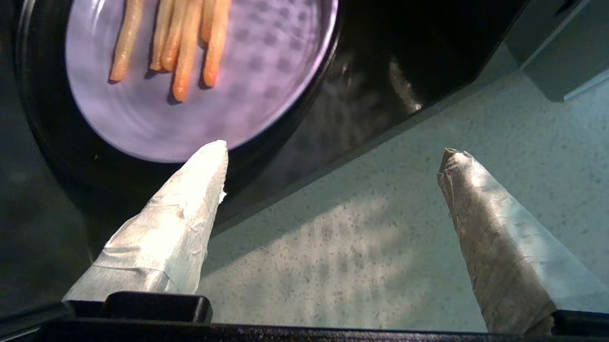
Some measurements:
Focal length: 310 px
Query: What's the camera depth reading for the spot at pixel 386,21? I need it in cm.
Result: 21.0 centimeters
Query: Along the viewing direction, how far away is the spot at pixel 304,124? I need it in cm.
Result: 21.7 centimeters
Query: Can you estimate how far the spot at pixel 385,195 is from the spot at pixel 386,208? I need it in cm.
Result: 1.0 centimeters
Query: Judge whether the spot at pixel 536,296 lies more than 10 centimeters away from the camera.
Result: No
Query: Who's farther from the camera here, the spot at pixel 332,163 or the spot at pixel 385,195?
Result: The spot at pixel 385,195
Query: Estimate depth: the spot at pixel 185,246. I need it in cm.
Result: 8.2 centimeters
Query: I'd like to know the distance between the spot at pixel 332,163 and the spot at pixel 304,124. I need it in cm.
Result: 3.4 centimeters
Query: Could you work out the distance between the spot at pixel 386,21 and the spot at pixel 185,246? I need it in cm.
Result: 19.9 centimeters
